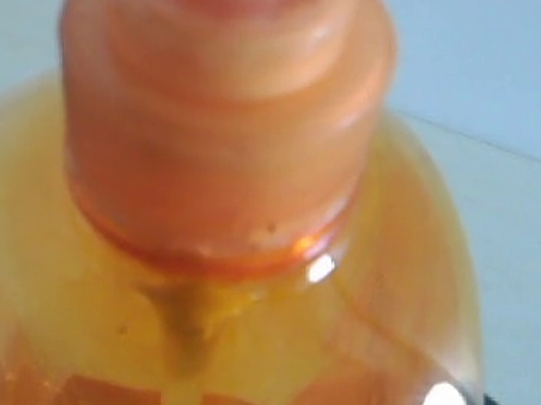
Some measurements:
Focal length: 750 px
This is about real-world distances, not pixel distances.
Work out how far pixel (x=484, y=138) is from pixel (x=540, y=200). 51 millimetres.
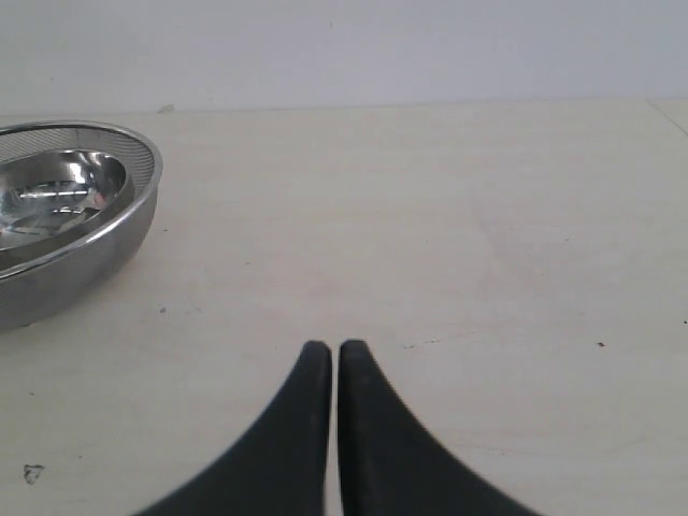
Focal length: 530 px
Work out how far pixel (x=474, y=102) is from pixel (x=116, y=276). 457 millimetres.
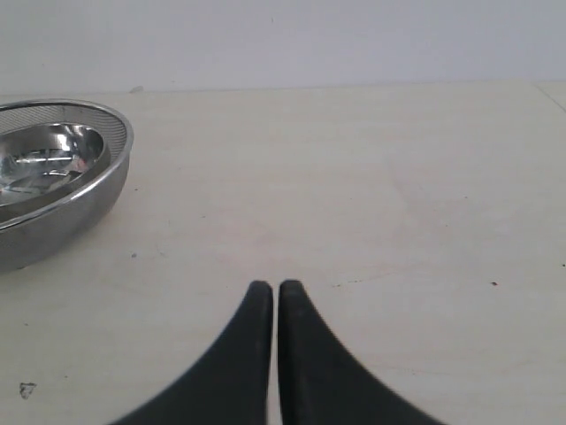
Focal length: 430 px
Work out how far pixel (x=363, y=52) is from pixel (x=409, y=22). 71 millimetres.
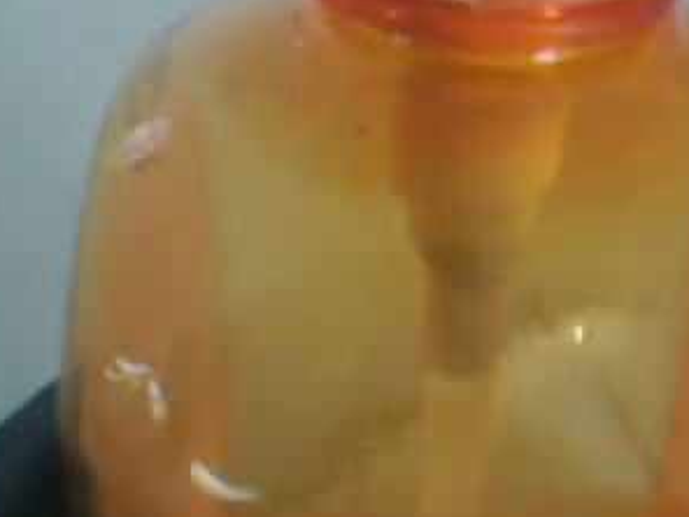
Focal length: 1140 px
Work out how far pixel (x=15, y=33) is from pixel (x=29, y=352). 164 millimetres.
